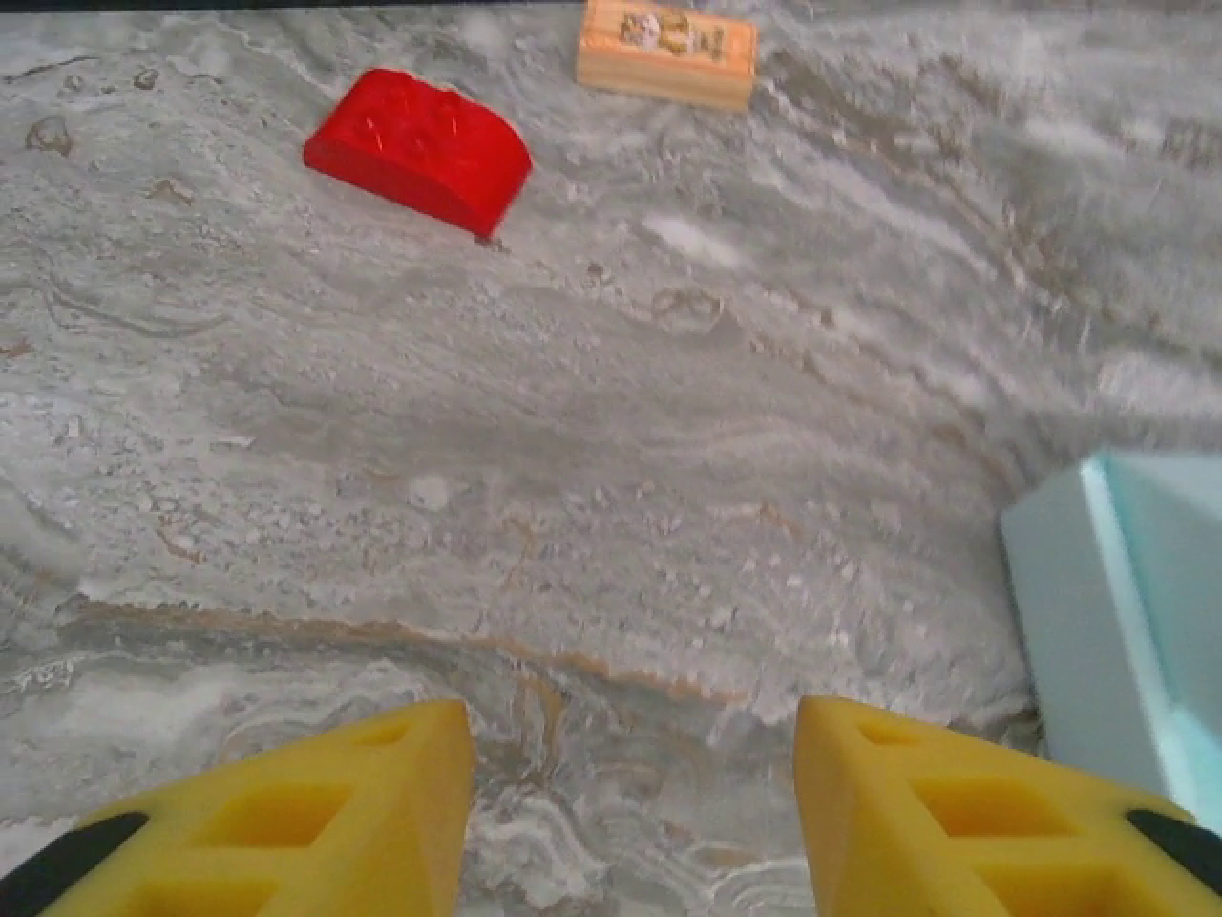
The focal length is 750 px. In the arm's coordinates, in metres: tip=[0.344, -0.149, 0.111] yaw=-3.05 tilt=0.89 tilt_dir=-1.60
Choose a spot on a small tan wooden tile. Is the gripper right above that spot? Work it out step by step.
Small tan wooden tile: pixel (667, 50)
Spot straight below the gripper: (578, 771)
Gap right in the picture ≈ 0.023 m
Gap up in the picture ≈ 0.222 m
Picture right, in the arm's axes = (cos(yaw), sin(yaw)) = (cos(-3.05), sin(-3.05)) = (-0.996, -0.091)
Picture up, in the arm's axes = (-sin(yaw), cos(yaw)) = (0.091, -0.996)
Move = gap right × picture right + gap up × picture up = 0.023 × (-0.996, -0.091) + 0.222 × (0.091, -0.996) = (-0.003, -0.223) m
New position = tip + move = (0.344, -0.149) + (-0.003, -0.223) = (0.341, -0.372) m
Length of the move = √((-0.003)² + (-0.223)²) = 0.223 m
Lined up (within 0.02 m)? 0.223 ≥ 0.02, so no
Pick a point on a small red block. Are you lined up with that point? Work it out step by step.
Small red block: pixel (421, 149)
Spot straight below the gripper: (578, 771)
Gap right in the picture ≈ -0.051 m
Gap up in the picture ≈ 0.165 m
Picture right, in the arm's axes = (cos(yaw), sin(yaw)) = (cos(-3.05), sin(-3.05)) = (-0.996, -0.091)
Picture up, in the arm's axes = (-sin(yaw), cos(yaw)) = (0.091, -0.996)
Move = gap right × picture right + gap up × picture up = -0.051 × (-0.996, -0.091) + 0.165 × (0.091, -0.996) = (0.066, -0.160) m
New position = tip + move = (0.344, -0.149) + (0.066, -0.160) = (0.410, -0.309) m
Length of the move = √(0.066² + (-0.160)²) = 0.173 m
Lined up (within 0.02 m)? 0.173 ≥ 0.02, so no
